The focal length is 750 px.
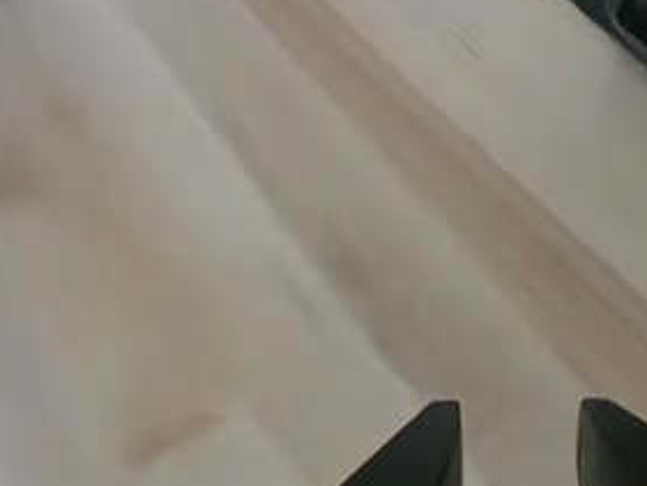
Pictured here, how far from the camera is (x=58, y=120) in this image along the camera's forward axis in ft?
1.106

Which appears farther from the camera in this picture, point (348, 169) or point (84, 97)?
point (84, 97)

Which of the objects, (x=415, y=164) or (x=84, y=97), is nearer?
(x=415, y=164)

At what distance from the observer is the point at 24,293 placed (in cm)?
30.3

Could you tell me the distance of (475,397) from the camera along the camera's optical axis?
23.0 centimetres

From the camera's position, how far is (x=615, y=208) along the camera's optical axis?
242 millimetres

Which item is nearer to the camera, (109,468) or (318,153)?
(109,468)

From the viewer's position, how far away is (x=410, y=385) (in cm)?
23.9

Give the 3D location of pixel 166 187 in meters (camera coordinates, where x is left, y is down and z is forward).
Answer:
(0.059, -0.021, 0.304)

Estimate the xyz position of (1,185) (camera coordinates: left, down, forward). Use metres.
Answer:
(0.128, -0.022, 0.331)

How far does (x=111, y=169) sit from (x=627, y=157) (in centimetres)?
19.9

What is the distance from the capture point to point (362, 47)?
1.002 ft

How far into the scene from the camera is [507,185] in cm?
25.9

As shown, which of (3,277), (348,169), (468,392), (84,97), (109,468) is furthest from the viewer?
(84,97)

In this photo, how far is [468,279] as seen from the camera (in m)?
0.248

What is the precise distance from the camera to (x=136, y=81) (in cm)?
33.3

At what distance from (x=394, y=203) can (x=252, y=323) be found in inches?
2.58

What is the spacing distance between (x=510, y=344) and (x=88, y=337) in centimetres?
15.2

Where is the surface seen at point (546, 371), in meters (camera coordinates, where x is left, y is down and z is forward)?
(-0.070, 0.041, 0.226)

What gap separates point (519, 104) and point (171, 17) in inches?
6.33

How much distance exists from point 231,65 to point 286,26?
2.8 centimetres

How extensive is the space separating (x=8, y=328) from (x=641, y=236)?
23.2cm

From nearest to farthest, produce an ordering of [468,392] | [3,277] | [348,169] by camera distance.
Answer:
[468,392]
[348,169]
[3,277]
